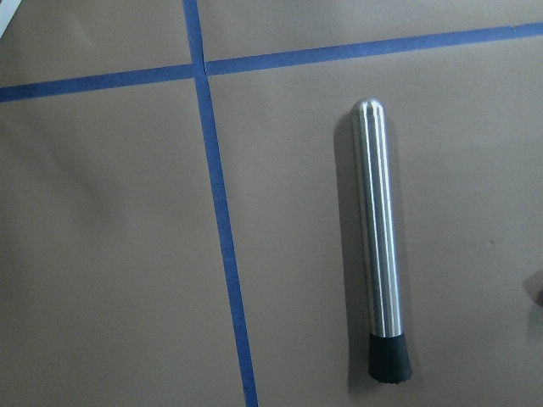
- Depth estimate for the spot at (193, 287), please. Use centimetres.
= 29.8
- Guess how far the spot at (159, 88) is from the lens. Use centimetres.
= 28.0
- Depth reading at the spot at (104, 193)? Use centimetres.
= 28.5
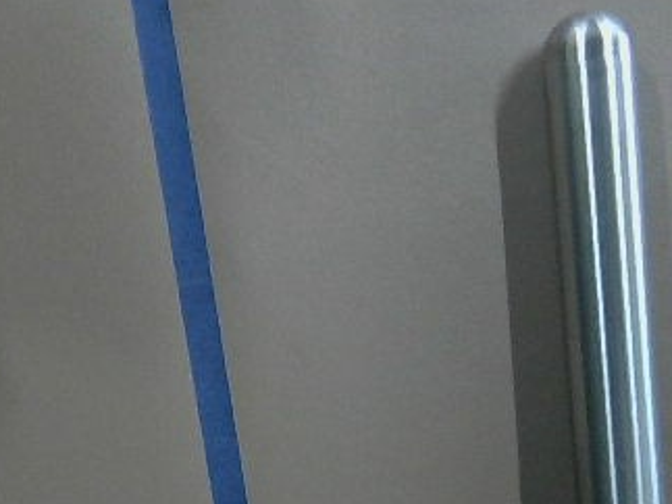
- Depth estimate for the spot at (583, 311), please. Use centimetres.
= 26.5
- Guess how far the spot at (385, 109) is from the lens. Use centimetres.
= 27.3
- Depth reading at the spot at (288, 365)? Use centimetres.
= 27.5
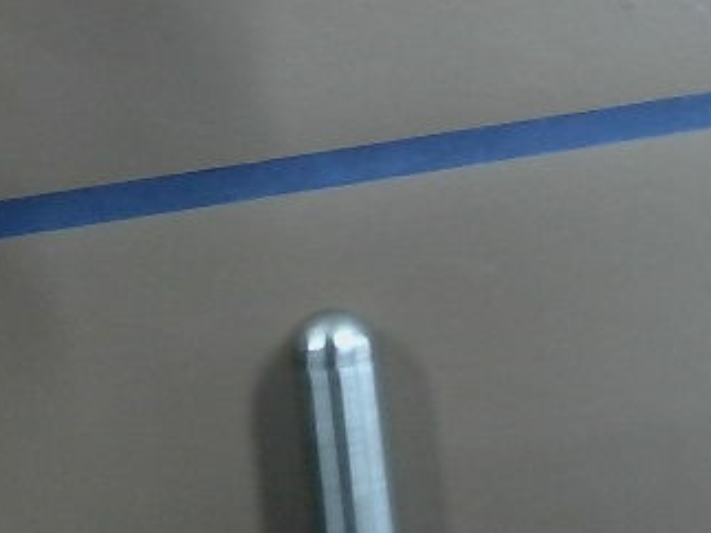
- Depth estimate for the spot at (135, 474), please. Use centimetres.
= 27.5
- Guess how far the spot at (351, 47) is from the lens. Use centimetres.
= 27.1
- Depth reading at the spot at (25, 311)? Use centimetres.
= 27.4
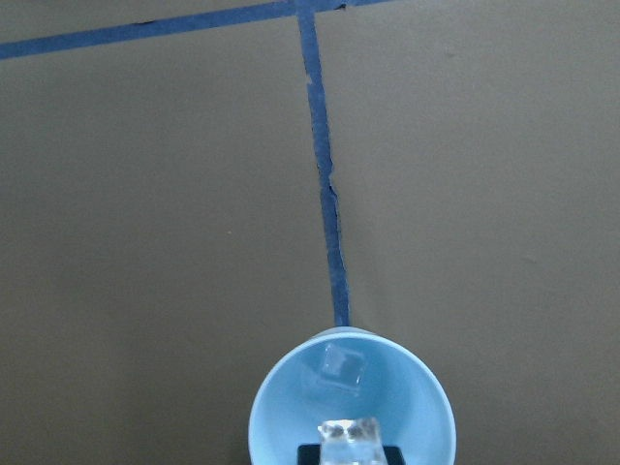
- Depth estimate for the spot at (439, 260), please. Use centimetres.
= 25.1
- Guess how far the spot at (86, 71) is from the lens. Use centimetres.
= 26.6
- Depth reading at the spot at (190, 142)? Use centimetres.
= 26.1
